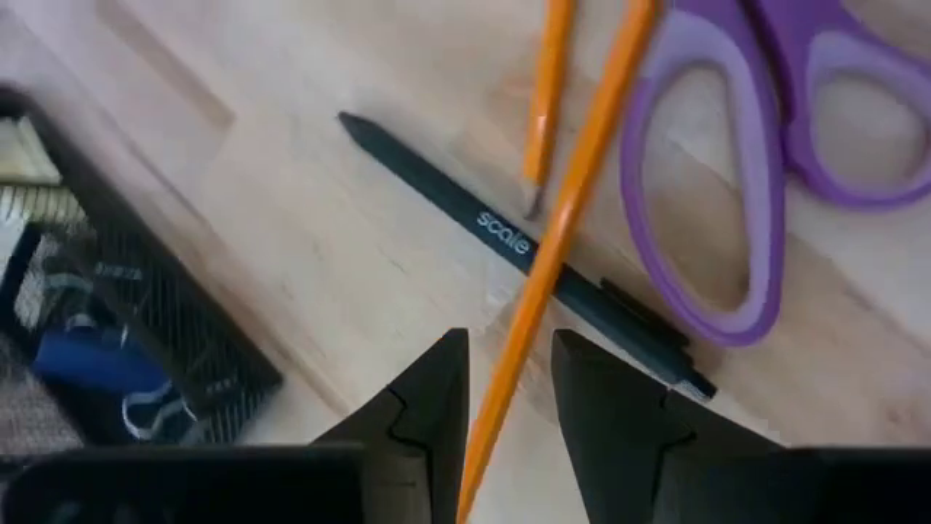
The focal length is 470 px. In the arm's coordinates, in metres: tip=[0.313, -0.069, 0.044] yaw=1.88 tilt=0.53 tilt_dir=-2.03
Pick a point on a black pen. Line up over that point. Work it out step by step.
Black pen: at (508, 243)
Spot straight below the gripper: (539, 336)
Error right in the image ≈ -0.011 m
Error up in the image ≈ 0.025 m
Image right, in the arm's axes = (cos(yaw), sin(yaw)) = (cos(1.88), sin(1.88)) = (-0.304, 0.953)
Image up, in the arm's axes = (-sin(yaw), cos(yaw)) = (-0.953, -0.304)
Move = error right × image right + error up × image up = -0.011 × (-0.304, 0.953) + 0.025 × (-0.953, -0.304) = (-0.020, -0.018) m
Target = tip + move = (0.313, -0.069) + (-0.020, -0.018) = (0.293, -0.087) m
Distance to move = √((-0.020)² + (-0.018)²) = 0.027 m
Lined up to begin with (within 0.02 m)? 0.027 ≥ 0.02, so no
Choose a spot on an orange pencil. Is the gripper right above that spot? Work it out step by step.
Orange pencil: at (560, 232)
Spot straight below the gripper: (539, 336)
Error right in the image ≈ 0.006 m
Error up in the image ≈ 0.029 m
Image right, in the arm's axes = (cos(yaw), sin(yaw)) = (cos(1.88), sin(1.88)) = (-0.304, 0.953)
Image up, in the arm's axes = (-sin(yaw), cos(yaw)) = (-0.953, -0.304)
Move = error right × image right + error up × image up = 0.006 × (-0.304, 0.953) + 0.029 × (-0.953, -0.304) = (-0.029, -0.003) m
Target = tip + move = (0.313, -0.069) + (-0.029, -0.003) = (0.284, -0.072) m
Distance to move = √((-0.029)² + (-0.003)²) = 0.029 m
Lined up (within 0.02 m)? 0.029 ≥ 0.02, so no
